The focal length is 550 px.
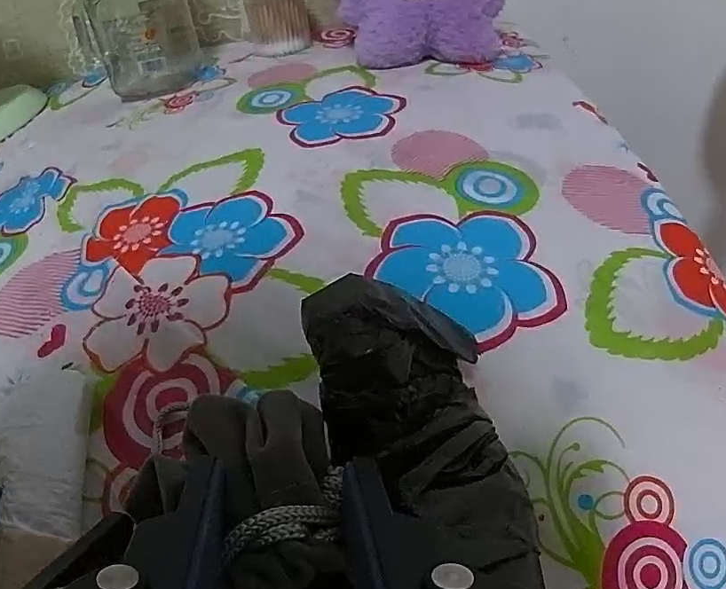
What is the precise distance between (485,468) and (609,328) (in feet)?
0.310

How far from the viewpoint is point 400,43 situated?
0.391 m

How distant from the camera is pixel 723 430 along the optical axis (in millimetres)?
153

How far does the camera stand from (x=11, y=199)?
323 millimetres

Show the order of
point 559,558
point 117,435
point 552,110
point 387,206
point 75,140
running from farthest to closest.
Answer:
point 75,140 → point 552,110 → point 387,206 → point 117,435 → point 559,558

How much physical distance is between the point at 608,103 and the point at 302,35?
0.363 m

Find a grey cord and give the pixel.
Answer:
(287, 528)

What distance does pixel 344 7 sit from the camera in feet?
1.334

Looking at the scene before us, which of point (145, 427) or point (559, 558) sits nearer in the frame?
point (559, 558)

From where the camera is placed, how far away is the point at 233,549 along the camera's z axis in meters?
0.102

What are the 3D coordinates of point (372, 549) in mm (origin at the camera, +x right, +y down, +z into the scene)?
(3, 43, 86)

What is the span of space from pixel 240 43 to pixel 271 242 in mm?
364

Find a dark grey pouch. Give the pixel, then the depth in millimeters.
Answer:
[278, 439], 114 millimeters

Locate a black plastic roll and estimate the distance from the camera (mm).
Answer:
(393,368), 137 mm

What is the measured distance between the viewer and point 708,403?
0.162m

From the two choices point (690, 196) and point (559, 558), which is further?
point (690, 196)

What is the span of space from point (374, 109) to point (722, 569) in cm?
31.6

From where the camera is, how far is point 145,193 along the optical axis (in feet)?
0.964

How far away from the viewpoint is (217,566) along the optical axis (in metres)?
0.091

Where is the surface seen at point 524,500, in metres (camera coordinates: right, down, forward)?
(0.040, 0.048, 0.121)
